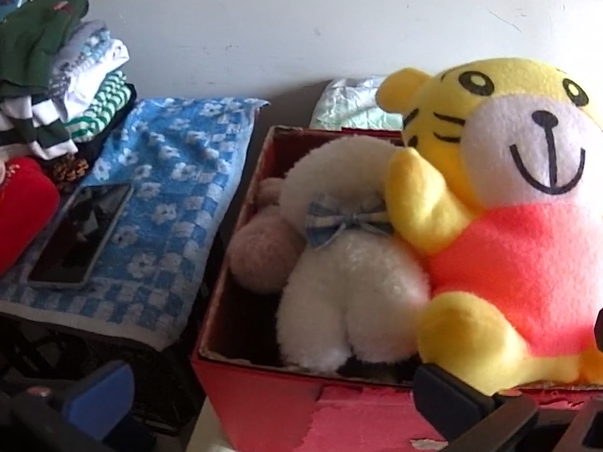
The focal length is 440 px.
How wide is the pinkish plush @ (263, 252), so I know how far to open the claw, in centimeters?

Maybe 3.8 centimeters.

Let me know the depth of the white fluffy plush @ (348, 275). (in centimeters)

Somewhere near 18.1 centimeters.

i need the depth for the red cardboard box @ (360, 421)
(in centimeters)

Its depth is about 19.7 centimeters.

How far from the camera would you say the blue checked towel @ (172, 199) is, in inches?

I'd estimate 19.3 inches.

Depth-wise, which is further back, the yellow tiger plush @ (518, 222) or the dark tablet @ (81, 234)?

The farther one is the dark tablet.

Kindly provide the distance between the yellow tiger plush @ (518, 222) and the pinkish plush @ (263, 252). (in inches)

They're about 4.6 inches apart.

